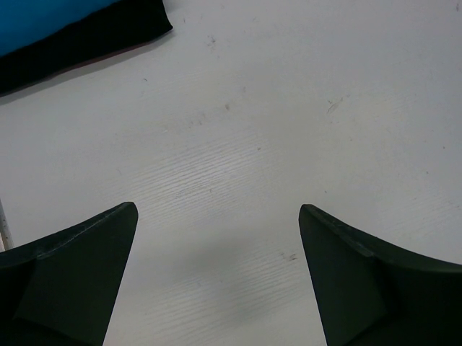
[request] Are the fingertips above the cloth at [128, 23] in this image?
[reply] no
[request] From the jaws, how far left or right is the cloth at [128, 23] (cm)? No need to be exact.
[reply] 10 cm to the left
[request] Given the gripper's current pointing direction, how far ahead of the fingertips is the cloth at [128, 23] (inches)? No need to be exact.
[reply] 9 in
